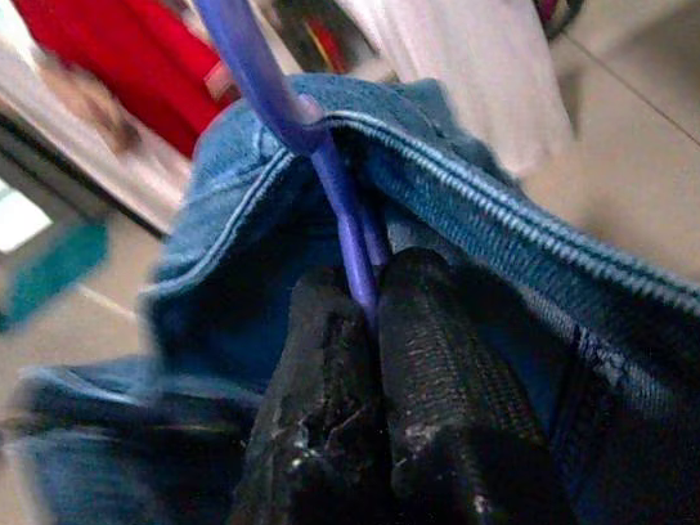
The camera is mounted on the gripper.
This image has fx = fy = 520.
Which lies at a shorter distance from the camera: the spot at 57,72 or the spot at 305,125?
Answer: The spot at 305,125
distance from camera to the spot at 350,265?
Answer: Around 88 mm
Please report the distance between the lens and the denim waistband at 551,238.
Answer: Around 76 mm
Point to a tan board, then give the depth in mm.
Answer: No tan board in this image
